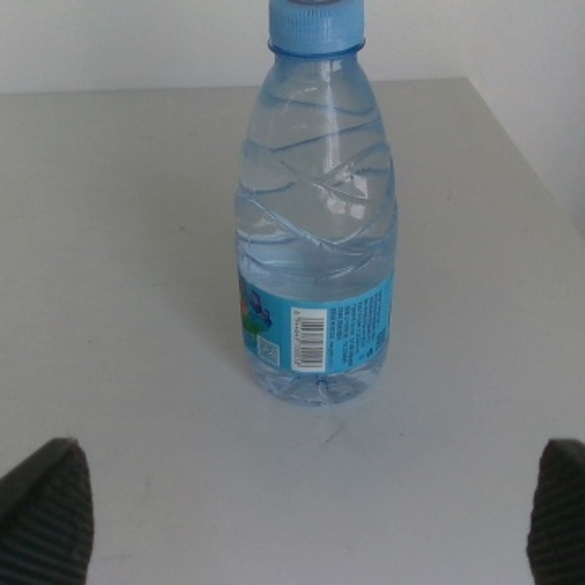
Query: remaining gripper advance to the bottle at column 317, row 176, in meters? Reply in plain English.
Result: The approach depth from the fingertips to the bottle at column 317, row 176 is about 0.155 m.
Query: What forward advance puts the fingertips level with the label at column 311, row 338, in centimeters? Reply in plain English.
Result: Projected onto the approach axis, the distance from the fingertips to the label at column 311, row 338 comes to 16.5 cm.
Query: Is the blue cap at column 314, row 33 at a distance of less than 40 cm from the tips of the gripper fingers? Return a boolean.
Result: true
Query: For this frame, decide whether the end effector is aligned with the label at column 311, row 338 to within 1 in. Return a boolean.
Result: false
